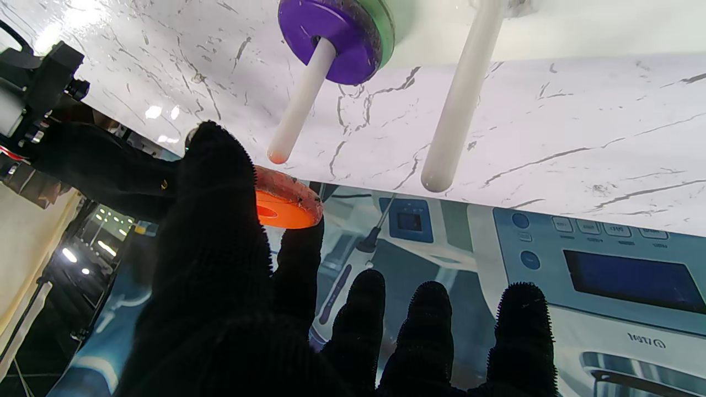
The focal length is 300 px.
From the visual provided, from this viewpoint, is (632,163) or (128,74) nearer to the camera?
(632,163)

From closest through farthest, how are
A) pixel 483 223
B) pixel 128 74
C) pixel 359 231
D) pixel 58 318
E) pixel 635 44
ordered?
1. pixel 635 44
2. pixel 128 74
3. pixel 483 223
4. pixel 359 231
5. pixel 58 318

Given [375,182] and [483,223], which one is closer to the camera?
[375,182]

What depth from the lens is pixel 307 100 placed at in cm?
13.9

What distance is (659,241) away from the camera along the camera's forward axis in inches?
15.46

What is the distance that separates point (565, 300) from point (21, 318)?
75.63 inches

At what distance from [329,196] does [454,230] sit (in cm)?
31.0

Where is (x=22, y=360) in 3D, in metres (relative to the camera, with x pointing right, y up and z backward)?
(-3.527, -1.689, -3.232)

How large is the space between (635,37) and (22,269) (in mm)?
2145

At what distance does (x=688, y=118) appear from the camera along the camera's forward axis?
145 millimetres

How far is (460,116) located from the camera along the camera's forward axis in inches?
3.80

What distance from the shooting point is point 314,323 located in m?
0.56

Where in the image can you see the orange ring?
(284,200)

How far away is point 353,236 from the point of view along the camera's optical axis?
2.073 ft

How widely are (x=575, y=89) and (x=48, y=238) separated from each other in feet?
7.27

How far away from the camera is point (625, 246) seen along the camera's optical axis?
40.9 centimetres

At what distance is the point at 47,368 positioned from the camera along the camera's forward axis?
11.007 feet

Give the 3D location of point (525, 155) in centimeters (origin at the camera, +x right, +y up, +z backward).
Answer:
(13.7, 3.9, -22.3)

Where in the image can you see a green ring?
(386, 25)
